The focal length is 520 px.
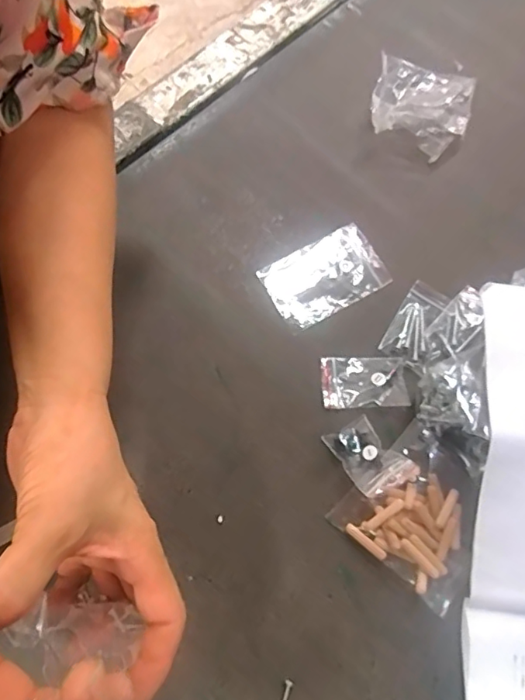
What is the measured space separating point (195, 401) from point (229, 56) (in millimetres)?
341

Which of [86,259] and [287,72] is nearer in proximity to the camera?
[86,259]

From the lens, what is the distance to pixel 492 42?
1.729 feet

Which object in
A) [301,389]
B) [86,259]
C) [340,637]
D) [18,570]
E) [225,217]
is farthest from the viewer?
[225,217]

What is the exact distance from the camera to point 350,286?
42.0cm

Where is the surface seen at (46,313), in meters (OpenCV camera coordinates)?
(-0.108, -0.018, 0.250)

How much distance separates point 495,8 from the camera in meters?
0.545

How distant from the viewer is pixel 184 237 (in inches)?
16.79

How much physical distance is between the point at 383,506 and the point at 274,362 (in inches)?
4.92

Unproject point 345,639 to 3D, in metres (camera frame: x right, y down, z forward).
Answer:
(0.051, 0.184, 0.338)

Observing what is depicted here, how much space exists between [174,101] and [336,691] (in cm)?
48.3

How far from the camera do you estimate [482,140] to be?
477 millimetres

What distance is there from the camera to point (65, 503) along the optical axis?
0.675 ft

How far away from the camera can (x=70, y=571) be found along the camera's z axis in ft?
0.880

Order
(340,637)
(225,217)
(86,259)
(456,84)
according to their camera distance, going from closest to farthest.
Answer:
(86,259) < (340,637) < (225,217) < (456,84)

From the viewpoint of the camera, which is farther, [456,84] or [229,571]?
[456,84]

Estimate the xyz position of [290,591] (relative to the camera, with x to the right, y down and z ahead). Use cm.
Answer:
(1.7, 15.7, 34.3)

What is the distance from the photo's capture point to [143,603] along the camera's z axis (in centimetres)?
24.0

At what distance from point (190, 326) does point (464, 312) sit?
0.209 meters

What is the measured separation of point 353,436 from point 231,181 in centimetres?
23.2

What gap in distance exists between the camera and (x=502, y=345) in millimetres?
348

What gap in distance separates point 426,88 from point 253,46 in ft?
0.547

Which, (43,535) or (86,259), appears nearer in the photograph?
(43,535)
